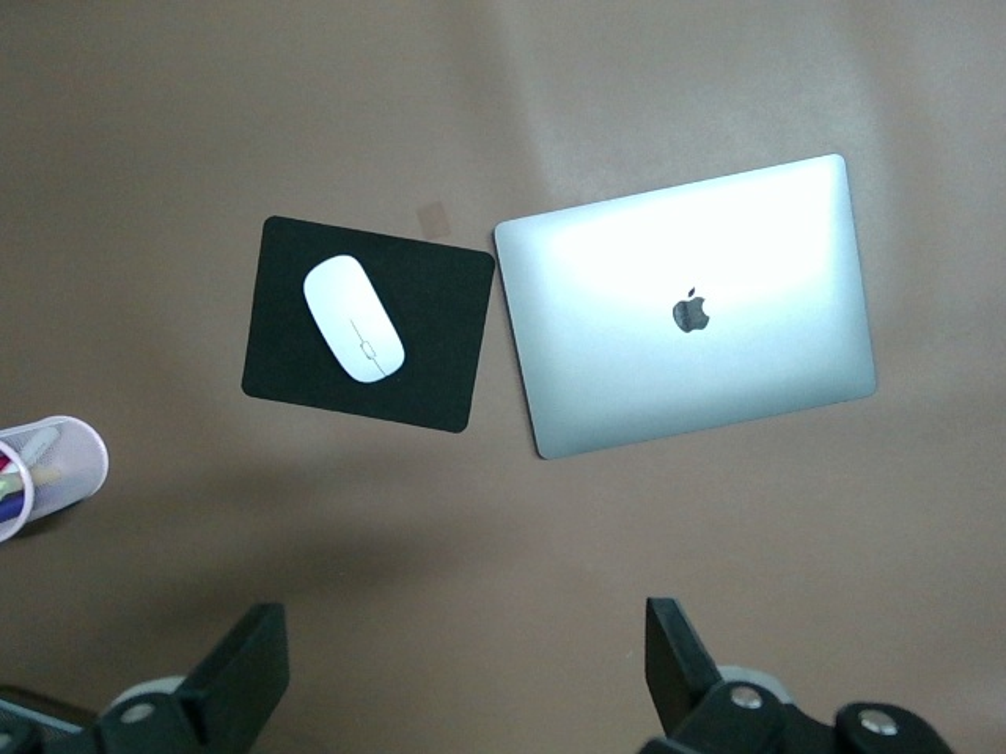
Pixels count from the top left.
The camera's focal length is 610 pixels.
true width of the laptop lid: 21 cm
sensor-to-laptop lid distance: 52 cm
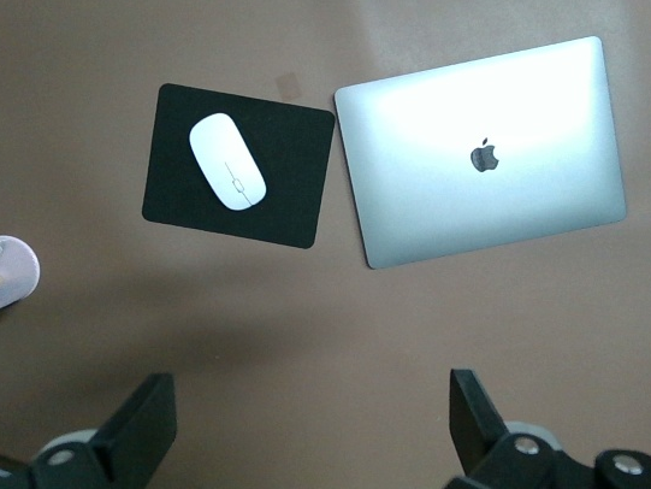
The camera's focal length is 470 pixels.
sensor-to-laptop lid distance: 53 cm
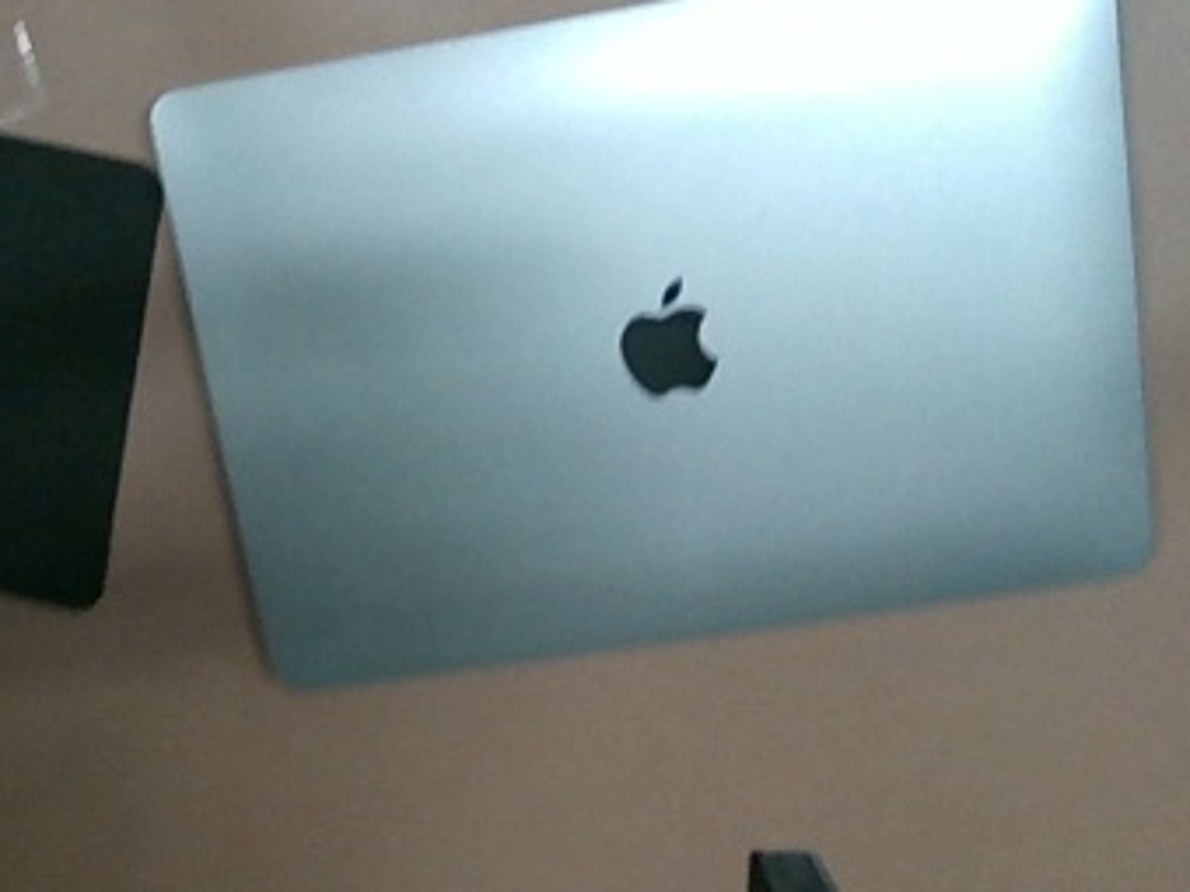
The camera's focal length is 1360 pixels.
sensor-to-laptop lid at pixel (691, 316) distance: 44 cm
